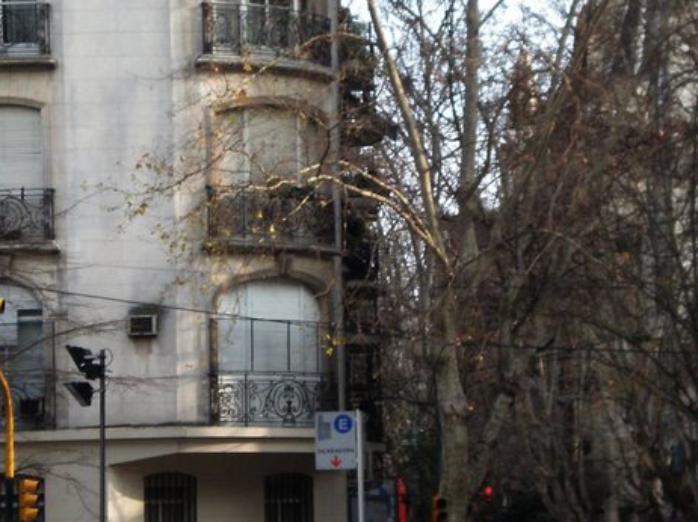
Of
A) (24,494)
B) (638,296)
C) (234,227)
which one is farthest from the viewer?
(638,296)

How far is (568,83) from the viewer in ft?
128

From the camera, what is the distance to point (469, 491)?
4248 cm

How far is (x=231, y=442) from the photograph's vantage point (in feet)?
135

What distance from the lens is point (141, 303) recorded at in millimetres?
41647

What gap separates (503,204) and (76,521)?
9739 millimetres

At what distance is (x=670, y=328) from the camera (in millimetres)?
54657

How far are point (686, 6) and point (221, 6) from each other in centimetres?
863

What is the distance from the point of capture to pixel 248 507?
4253 centimetres

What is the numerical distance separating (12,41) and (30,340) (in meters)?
5.56

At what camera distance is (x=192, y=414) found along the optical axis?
136 ft

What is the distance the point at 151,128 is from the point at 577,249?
8206mm

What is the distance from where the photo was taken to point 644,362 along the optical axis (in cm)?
5740

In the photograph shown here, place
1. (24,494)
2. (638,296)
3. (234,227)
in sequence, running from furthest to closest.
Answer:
(638,296)
(234,227)
(24,494)

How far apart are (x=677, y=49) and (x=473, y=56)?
6.21 m

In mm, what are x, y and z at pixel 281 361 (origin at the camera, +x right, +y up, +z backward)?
(-1254, -1874, -42299)

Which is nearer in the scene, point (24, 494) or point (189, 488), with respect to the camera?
point (24, 494)

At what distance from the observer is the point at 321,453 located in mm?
27063

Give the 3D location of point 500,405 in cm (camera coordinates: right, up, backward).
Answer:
(289, -275, -4317)

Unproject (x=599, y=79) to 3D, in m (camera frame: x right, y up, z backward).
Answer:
(4.40, 3.20, -39.93)

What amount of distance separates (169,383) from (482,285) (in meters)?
6.45

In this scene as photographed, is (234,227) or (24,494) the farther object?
(234,227)
